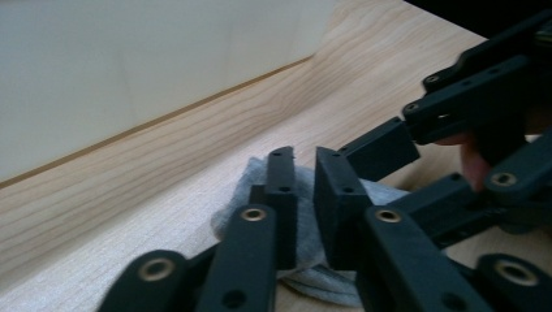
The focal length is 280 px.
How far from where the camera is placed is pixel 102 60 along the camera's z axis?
10.7 cm

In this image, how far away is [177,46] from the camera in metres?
0.13

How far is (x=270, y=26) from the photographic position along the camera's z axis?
165 millimetres

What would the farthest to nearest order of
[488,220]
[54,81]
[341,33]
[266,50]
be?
[341,33], [266,50], [54,81], [488,220]

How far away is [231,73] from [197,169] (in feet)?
0.21

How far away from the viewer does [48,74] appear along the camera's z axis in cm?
9.8

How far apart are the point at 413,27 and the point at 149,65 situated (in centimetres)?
32.3

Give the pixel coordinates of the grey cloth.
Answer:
(238, 198)

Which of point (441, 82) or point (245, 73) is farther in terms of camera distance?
point (245, 73)

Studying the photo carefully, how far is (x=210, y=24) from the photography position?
133mm

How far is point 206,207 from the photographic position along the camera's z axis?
12.7 centimetres

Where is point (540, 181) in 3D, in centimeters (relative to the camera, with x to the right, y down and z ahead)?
(7.6, 0.7, 8.0)

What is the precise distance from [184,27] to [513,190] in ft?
0.44

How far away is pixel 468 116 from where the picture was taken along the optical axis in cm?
12.0

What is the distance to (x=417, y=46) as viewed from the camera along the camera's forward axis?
299mm

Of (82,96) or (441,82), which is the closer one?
(82,96)

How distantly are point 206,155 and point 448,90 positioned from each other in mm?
117

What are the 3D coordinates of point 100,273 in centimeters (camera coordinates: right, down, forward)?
(-6.3, 4.2, 10.1)
